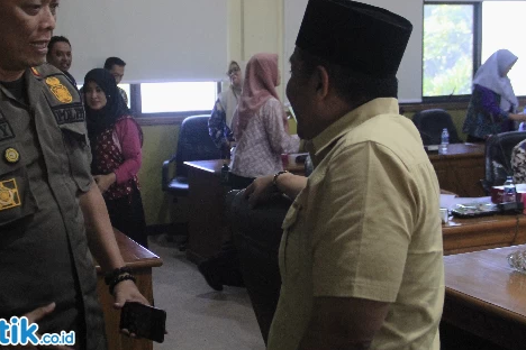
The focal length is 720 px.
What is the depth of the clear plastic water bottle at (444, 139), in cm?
604.7
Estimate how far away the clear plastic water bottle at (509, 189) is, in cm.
314.3
